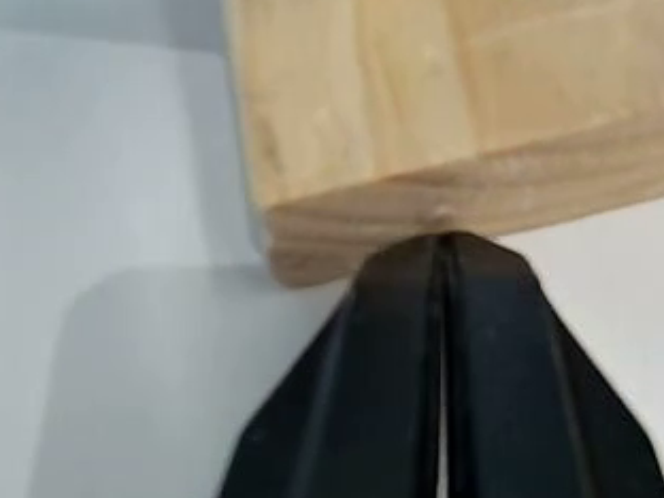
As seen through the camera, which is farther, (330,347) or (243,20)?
(243,20)

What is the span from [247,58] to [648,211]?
2.60 inches

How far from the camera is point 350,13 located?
0.311 feet

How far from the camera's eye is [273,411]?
0.220 feet

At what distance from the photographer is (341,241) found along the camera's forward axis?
3.73 inches

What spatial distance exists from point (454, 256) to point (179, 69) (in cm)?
6.7

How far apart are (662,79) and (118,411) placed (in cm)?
9.0

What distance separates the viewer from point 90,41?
0.126 m

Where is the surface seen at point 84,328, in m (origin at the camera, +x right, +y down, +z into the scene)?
(-0.037, 0.012, 0.105)

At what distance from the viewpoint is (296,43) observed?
0.310 ft

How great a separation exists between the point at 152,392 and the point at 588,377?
63mm

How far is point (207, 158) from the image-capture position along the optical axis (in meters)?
0.110

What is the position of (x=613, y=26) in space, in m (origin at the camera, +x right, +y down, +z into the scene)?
(0.040, -0.032, 0.087)

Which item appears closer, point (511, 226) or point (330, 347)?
point (330, 347)

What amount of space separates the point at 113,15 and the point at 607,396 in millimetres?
111

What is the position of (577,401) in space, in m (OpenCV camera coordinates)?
(0.024, 0.015, 0.062)

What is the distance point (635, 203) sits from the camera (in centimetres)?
9.8

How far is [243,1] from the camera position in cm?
9.9

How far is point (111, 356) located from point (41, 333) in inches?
0.49

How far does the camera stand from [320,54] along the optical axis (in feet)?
0.305
